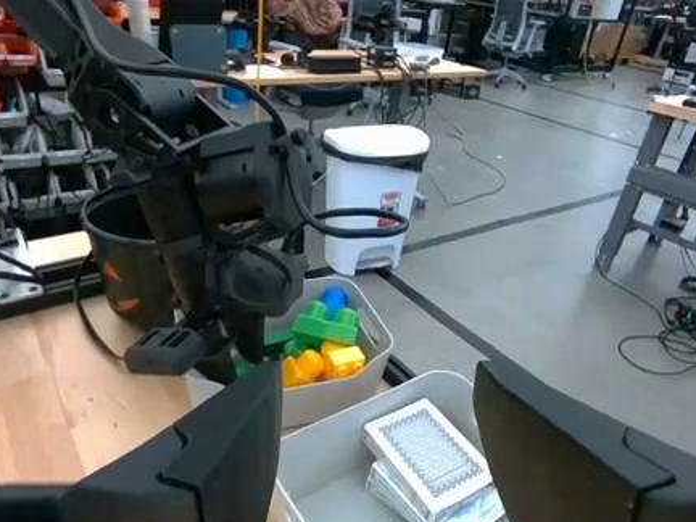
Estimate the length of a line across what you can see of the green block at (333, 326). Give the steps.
Physical span ≈ 6.2 cm
Edges: (296, 319), (356, 331)
Span in the image = √((356 - 296)² + (331 - 319)²) = 61 px
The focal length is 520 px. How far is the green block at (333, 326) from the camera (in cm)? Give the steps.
Depth = focal length × physical span / span in the image = 520 × 6.2 / 61 = 52.9 cm
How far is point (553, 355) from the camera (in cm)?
202.5
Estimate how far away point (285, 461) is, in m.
0.392
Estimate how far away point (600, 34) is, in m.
6.250
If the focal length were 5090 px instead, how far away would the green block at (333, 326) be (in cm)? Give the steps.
Depth = focal length × physical span / span in the image = 5090 × 6.2 / 61 = 517.3 cm
